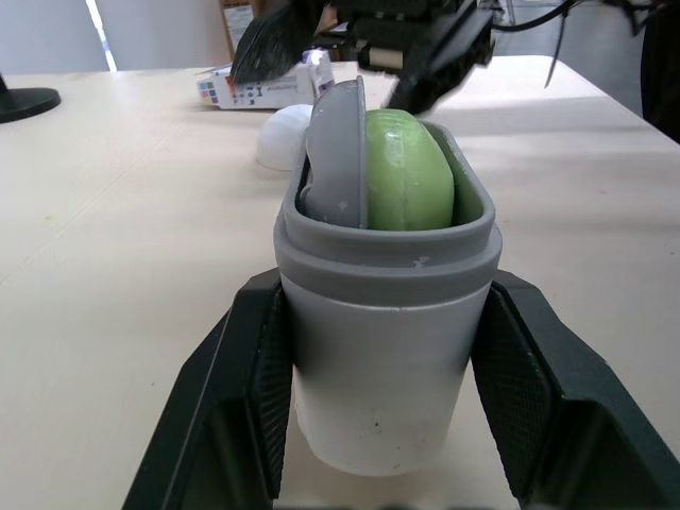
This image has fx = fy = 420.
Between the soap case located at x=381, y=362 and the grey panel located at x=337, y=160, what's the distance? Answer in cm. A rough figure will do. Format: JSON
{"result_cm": 4}
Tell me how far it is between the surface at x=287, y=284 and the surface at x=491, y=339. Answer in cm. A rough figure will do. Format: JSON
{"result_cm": 4}
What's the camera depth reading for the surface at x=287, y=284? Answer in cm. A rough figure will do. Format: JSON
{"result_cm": 8}
